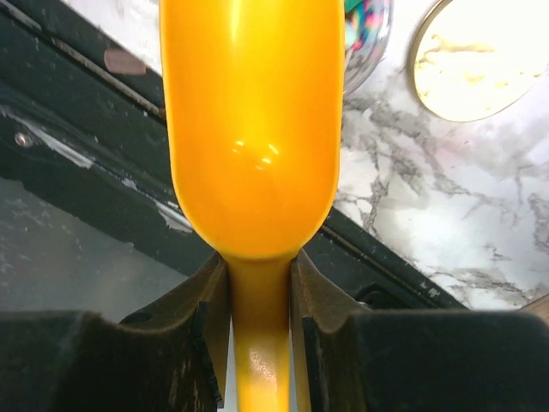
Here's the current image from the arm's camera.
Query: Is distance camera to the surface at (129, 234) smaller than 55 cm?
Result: yes
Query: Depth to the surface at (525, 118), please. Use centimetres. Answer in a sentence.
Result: Relative to the camera, the surface at (525, 118) sits at a depth of 24.0 cm.
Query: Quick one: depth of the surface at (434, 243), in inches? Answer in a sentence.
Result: The distance between the lens and the surface at (434, 243) is 12.1 in.
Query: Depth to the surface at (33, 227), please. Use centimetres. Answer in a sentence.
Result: The z-distance from the camera to the surface at (33, 227) is 30.2 cm.
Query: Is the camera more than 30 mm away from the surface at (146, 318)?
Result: yes
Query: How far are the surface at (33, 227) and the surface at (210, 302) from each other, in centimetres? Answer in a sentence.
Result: The direct distance between the surface at (33, 227) and the surface at (210, 302) works out to 29.9 cm.
